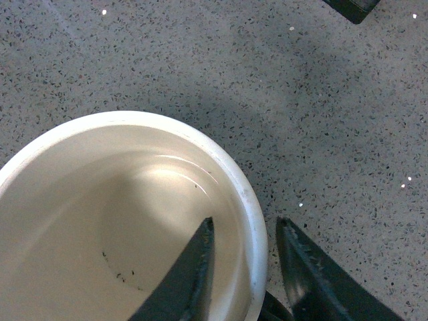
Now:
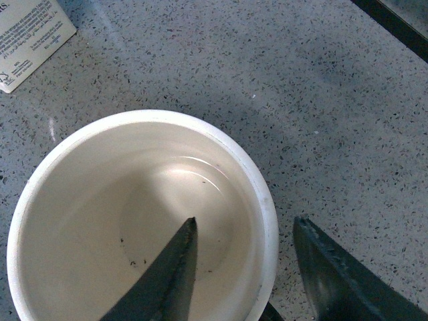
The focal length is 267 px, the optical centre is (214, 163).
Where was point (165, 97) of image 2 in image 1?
[9, 19]
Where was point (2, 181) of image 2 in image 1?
out of view
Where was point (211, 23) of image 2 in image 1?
out of view
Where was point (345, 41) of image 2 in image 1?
out of view
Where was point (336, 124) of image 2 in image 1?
[187, 32]
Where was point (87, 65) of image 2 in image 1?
out of view
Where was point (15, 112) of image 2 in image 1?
out of view
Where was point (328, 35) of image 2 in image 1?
out of view
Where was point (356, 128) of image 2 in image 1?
[208, 33]
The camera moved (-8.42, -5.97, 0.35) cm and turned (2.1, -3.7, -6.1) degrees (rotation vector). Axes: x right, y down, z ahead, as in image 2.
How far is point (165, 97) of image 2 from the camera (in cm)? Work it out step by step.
Match in image 1: (9, 19)
Lens distortion: small
Without the rotation = (9, 19) rotated by (-2.1, 3.7, 6.1) degrees = (53, 19)
Disparity in x = 53 - 165 = -112 px
Pixels from centre = 53 - 214 = -161 px
Depth = (focal length * move right - pixels from centre * move ahead) / disparity = (267 * (-8.42) - (-161) * 0.35) / (-112) = (-2248.14 - (-56.35)) / (-112) = -2191.79 / (-112) = 19.6 cm
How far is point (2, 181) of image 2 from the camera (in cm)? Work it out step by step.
Match in image 1: out of view, so can't triangulate
Estimated depth ~ 18.2 cm
